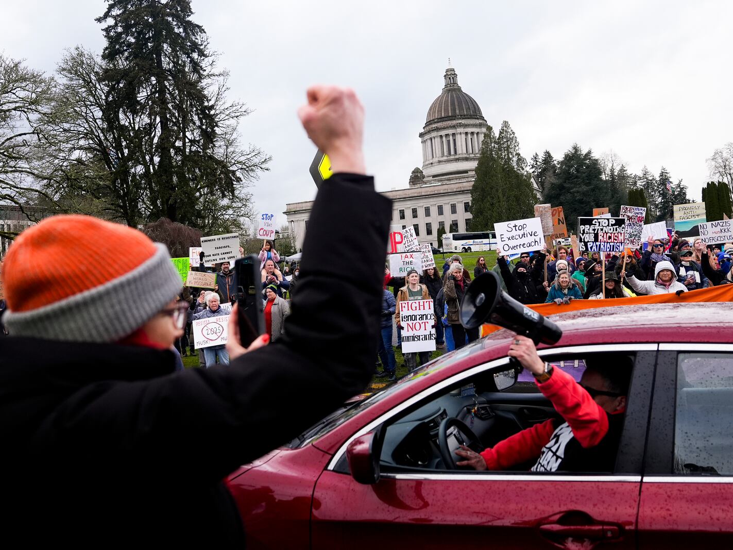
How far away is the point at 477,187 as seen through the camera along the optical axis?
78.5m

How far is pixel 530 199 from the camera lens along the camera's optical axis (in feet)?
247

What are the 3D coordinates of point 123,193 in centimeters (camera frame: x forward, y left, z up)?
(3245, 1222, 410)

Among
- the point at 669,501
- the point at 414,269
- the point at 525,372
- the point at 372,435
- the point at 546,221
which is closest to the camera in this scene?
the point at 669,501

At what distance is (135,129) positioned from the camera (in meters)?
32.8

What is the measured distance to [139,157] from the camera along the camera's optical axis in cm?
3259

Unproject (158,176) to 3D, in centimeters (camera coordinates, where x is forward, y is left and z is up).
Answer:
(3283, 1058, 504)

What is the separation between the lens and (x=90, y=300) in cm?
105

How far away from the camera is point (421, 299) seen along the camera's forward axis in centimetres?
1130

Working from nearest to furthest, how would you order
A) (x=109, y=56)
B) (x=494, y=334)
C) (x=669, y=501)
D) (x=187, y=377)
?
(x=187, y=377) → (x=669, y=501) → (x=494, y=334) → (x=109, y=56)

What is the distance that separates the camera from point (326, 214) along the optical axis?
42.1 inches

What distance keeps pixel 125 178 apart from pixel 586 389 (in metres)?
32.8

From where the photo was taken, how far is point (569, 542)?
88.1 inches

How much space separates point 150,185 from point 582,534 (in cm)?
3325

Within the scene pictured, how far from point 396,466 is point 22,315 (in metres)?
1.89

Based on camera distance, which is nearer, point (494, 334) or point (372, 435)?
point (372, 435)

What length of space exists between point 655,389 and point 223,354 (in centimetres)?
930

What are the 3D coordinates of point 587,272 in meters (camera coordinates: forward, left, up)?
(14.60, -5.06, 0.06)

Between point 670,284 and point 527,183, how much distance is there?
68.9m

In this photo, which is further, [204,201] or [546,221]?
[204,201]

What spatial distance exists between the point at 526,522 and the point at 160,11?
120 feet

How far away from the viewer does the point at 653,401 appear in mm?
2367

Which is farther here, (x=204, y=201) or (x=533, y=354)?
(x=204, y=201)
